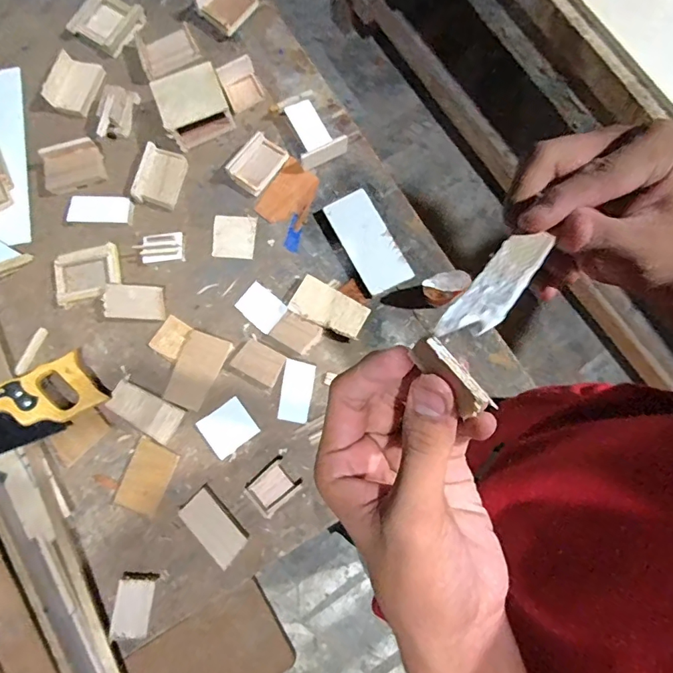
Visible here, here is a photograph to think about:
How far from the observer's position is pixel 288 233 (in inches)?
29.50

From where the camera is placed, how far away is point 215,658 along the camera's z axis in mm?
638

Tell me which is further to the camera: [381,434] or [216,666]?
[216,666]

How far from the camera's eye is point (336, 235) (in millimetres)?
732

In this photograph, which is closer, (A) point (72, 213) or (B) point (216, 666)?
(B) point (216, 666)

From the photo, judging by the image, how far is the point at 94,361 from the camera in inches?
28.37

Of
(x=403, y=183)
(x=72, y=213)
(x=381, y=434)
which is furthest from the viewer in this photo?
(x=403, y=183)

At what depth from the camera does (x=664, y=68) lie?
0.935m

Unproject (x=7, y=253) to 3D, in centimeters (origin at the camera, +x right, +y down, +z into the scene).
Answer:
(-51.5, -12.9, 72.5)

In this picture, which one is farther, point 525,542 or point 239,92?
point 239,92

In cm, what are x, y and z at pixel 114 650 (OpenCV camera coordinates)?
(-30.5, 43.2, 63.8)

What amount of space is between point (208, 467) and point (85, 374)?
0.753ft

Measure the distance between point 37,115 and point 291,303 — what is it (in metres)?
0.545

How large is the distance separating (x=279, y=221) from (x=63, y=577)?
0.609m

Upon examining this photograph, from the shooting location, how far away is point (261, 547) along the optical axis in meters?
0.666

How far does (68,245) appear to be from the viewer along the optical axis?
0.756 metres

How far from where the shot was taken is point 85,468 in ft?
2.263

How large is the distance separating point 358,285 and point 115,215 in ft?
1.349

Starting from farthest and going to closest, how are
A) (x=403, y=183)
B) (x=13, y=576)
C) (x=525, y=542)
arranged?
(x=403, y=183)
(x=13, y=576)
(x=525, y=542)

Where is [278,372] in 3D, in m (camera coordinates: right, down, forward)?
(-0.086, 0.054, 0.690)

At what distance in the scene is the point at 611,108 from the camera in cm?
87.2

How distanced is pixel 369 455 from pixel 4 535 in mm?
672

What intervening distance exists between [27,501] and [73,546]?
92 millimetres
